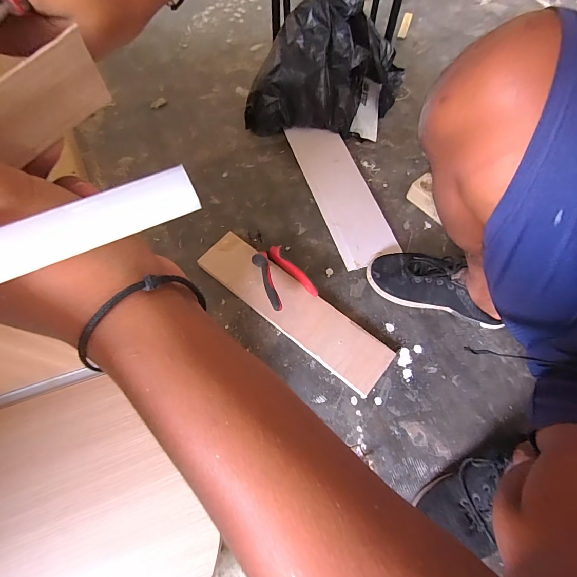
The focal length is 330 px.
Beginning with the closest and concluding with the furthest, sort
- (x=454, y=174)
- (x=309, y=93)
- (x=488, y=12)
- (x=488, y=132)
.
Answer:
1. (x=488, y=132)
2. (x=454, y=174)
3. (x=309, y=93)
4. (x=488, y=12)

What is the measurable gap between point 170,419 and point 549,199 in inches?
13.11

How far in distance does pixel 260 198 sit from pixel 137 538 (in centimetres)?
62.4

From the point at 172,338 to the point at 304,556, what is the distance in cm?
8.4

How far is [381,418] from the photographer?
1.763 ft

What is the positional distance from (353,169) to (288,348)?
0.450 meters

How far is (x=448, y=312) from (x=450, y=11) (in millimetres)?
1082

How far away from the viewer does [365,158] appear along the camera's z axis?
0.794 metres

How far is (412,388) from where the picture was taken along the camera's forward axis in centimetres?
55.7

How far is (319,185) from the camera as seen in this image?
0.755 meters

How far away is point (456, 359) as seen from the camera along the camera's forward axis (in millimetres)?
583

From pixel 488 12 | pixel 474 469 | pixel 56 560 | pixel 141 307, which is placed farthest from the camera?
pixel 488 12

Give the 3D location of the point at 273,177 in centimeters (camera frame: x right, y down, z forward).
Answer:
(-3.3, -24.9, 76.4)

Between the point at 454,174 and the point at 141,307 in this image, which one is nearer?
the point at 141,307

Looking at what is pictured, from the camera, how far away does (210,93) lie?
35.68 inches

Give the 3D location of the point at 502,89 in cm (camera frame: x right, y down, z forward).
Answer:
(15.9, -14.7, 25.2)

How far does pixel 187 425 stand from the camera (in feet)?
0.359

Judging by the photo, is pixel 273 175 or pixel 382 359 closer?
pixel 382 359

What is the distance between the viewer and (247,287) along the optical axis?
0.623 meters

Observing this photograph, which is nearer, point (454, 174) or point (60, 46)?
point (60, 46)

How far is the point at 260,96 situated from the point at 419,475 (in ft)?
2.605

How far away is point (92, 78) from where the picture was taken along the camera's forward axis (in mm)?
160

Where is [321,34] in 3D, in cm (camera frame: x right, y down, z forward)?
(6.5, -50.3, 68.5)
